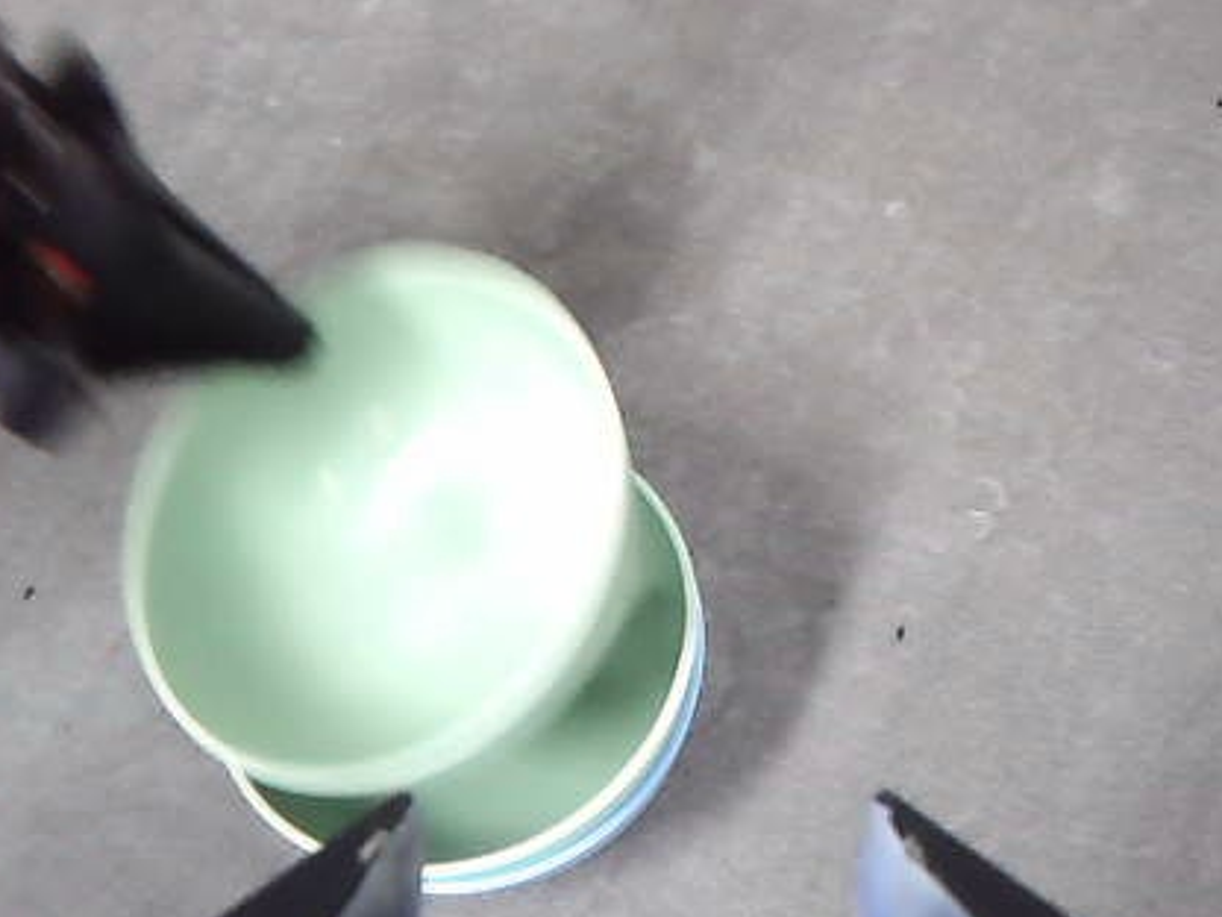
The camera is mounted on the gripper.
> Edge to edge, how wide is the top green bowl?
~5.1 inches
